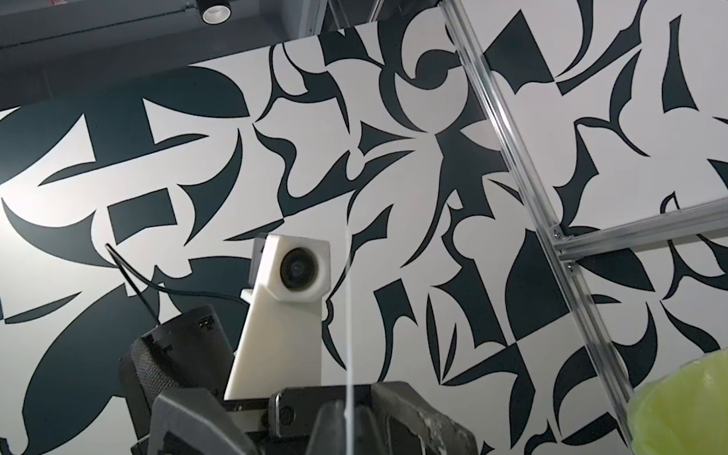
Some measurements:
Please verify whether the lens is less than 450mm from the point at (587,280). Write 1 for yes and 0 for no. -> 0
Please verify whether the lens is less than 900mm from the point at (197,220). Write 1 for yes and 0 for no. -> 1
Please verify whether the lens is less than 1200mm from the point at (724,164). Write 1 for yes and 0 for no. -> 1
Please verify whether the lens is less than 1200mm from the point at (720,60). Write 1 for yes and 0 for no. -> 1
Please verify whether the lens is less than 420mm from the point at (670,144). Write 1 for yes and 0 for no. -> 0
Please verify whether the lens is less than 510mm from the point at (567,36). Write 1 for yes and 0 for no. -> 0
